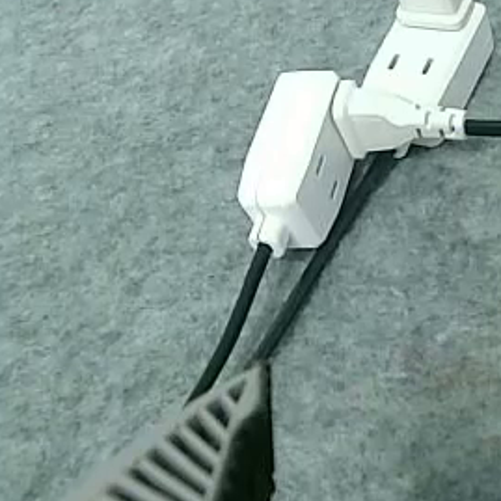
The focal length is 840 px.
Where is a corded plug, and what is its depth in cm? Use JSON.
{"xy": [298, 161], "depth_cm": 23.8}
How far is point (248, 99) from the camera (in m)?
0.31
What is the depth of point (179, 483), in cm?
9.6
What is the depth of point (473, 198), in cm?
25.3
